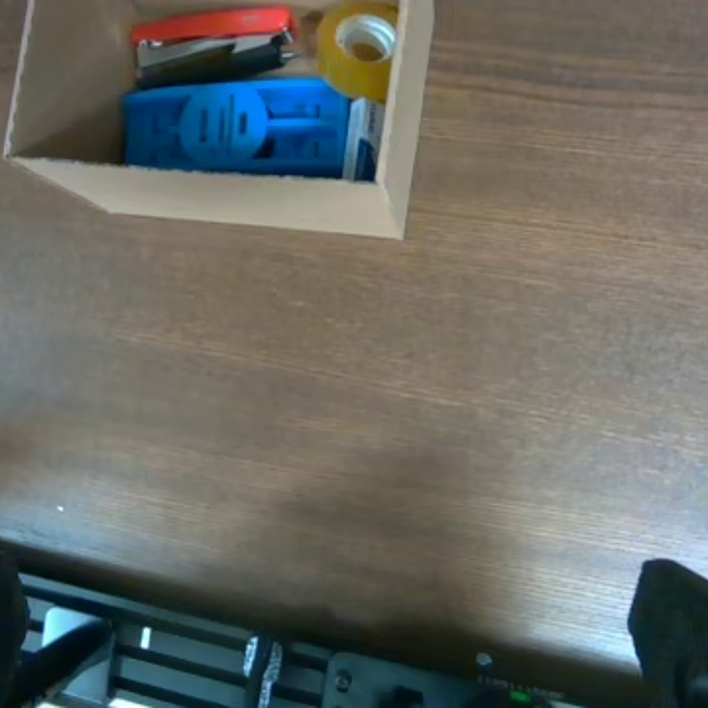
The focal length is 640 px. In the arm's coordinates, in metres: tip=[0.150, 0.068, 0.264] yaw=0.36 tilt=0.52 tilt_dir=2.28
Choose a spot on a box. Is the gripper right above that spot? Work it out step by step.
Box: pixel (75, 67)
Spot straight below the gripper: (425, 439)
Error right in the image ≈ -0.191 m
Error up in the image ≈ 0.207 m
Image right, in the arm's axes = (cos(yaw), sin(yaw)) = (cos(0.36), sin(0.36)) = (0.936, 0.352)
Image up, in the arm's axes = (-sin(yaw), cos(yaw)) = (-0.352, 0.936)
Move = error right × image right + error up × image up = -0.191 × (0.936, 0.352) + 0.207 × (-0.352, 0.936) = (-0.252, 0.127) m
Target = tip + move = (0.150, 0.068) + (-0.252, 0.127) = (-0.102, 0.195) m
Length of the move = √((-0.252)² + 0.127²) = 0.282 m
Lined up (within 0.02 m)? 0.282 ≥ 0.02, so no
